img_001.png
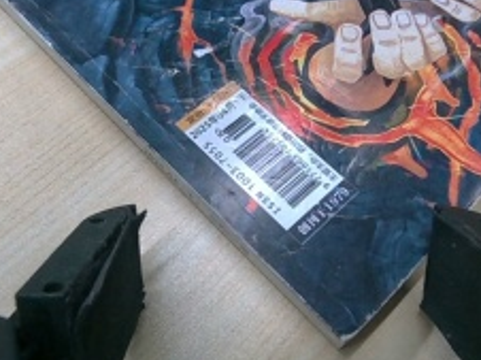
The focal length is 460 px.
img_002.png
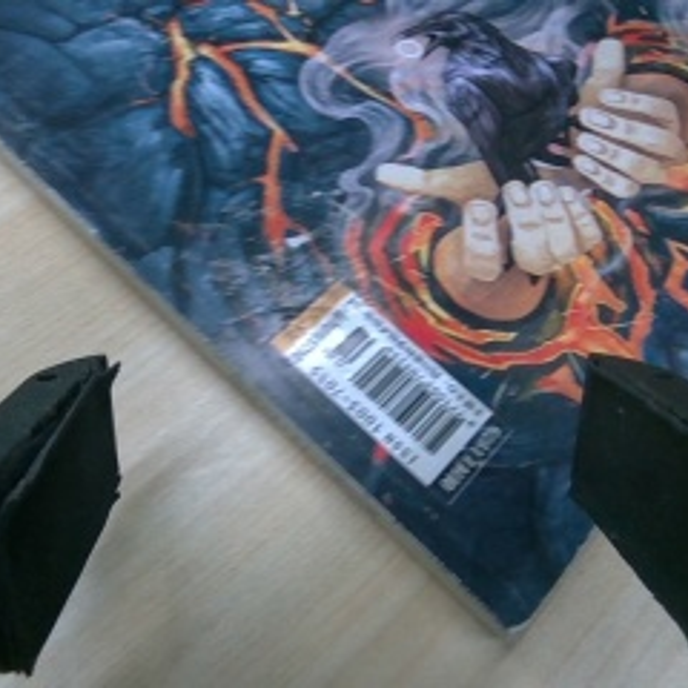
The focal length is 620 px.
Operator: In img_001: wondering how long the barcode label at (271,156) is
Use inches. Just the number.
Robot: 1.6
